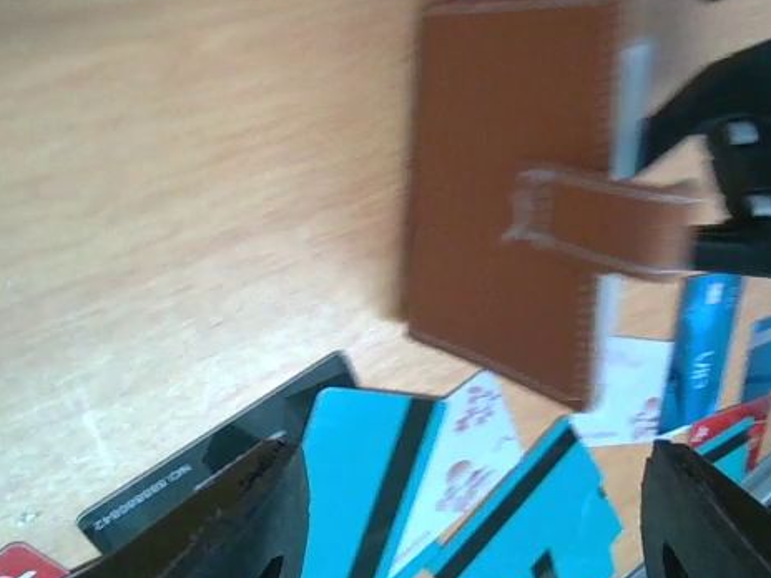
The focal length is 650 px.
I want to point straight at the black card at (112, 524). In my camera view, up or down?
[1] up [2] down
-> 2
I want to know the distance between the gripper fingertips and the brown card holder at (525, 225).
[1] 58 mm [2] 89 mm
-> 2
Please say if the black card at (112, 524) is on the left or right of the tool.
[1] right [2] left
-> 2
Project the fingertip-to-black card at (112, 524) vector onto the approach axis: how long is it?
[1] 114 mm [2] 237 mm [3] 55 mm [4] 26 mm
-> 3
